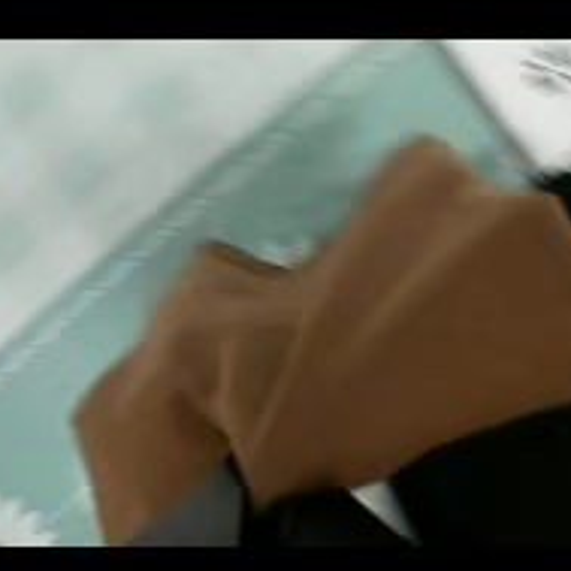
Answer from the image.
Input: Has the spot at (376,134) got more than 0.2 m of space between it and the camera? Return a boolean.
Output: True
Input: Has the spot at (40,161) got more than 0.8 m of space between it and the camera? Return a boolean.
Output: False
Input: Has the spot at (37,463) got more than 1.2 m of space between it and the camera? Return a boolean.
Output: False
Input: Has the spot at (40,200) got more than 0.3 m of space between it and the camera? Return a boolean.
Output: True
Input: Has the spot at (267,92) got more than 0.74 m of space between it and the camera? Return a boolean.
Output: False
